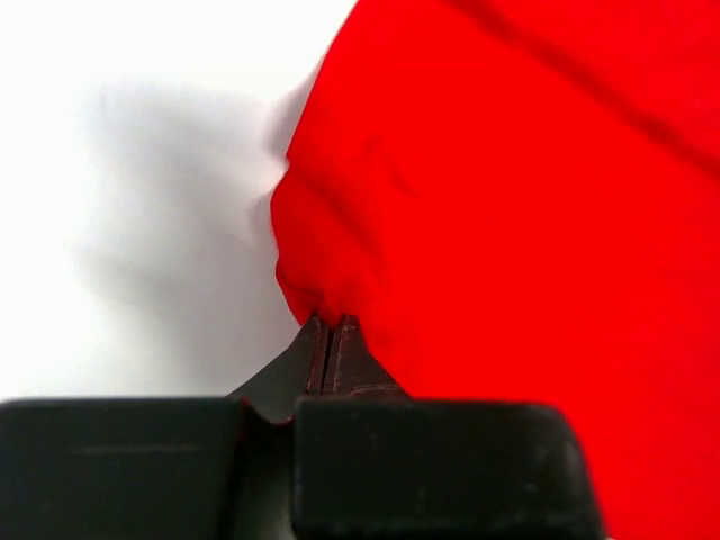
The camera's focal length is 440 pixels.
**How far away does the fabric @ (326, 295) sit from the point where this was shot? Use cm. Tell me briefly.**
Measured from the camera, the fabric @ (326, 295) is 17.3 centimetres away.

**Of the spot at pixel (182, 198) and the spot at pixel (637, 262), which is a longer way from the camera? Use a full sentence.**
For the spot at pixel (182, 198) versus the spot at pixel (637, 262), the deeper object is the spot at pixel (637, 262).

**What's the range from the camera to the spot at pixel (496, 314)? Use cm. Use a full sentence.**
Measured from the camera, the spot at pixel (496, 314) is 19.3 centimetres away.

**delta depth the spot at pixel (71, 370) vs the spot at pixel (280, 89)? Use cm. Use a full sentence.**
Measured from the camera, the spot at pixel (71, 370) sits behind the spot at pixel (280, 89) by 2.7 centimetres.

